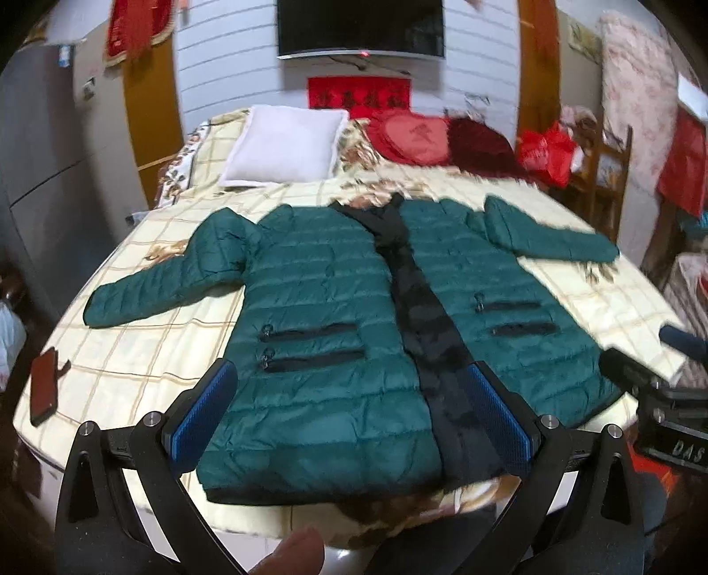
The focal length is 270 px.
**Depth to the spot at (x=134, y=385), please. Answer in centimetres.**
25.8 centimetres

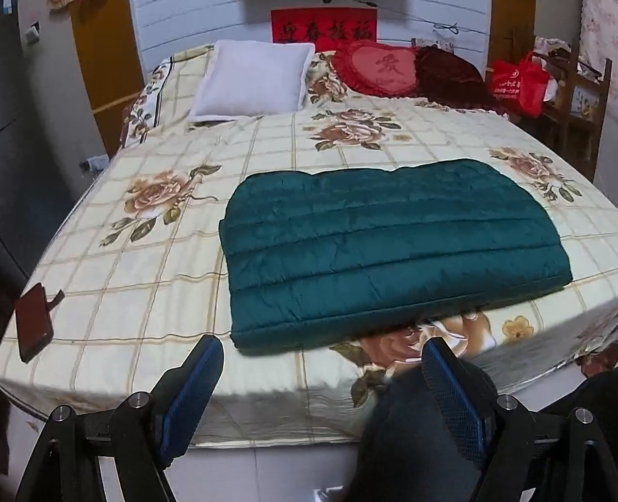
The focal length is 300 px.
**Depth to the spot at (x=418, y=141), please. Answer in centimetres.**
70.4 centimetres

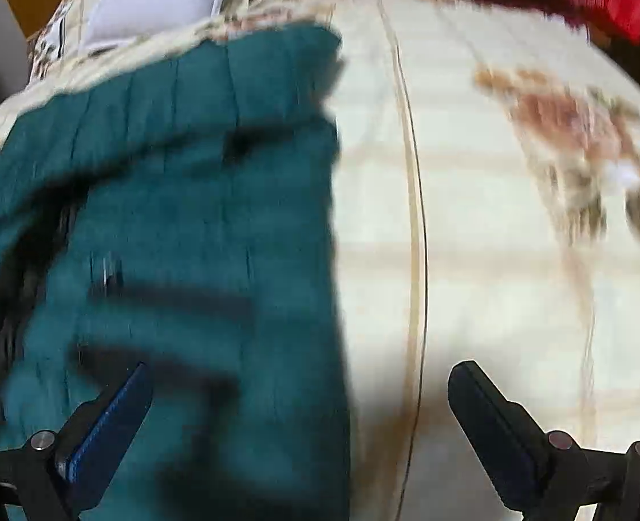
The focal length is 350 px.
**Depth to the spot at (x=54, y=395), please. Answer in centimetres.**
13.9 centimetres

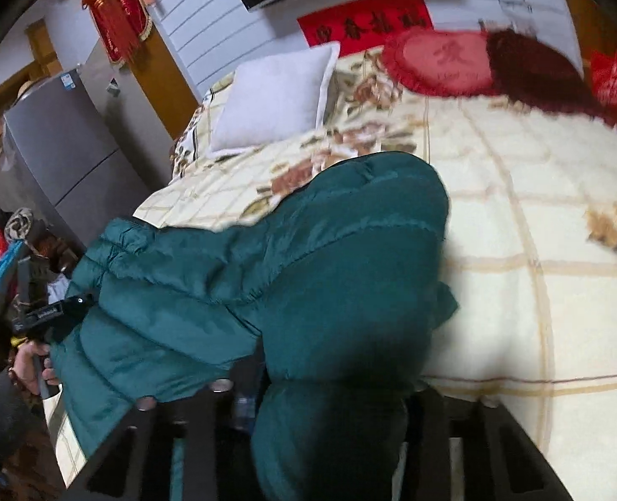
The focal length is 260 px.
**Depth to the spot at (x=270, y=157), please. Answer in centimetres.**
56.5 centimetres

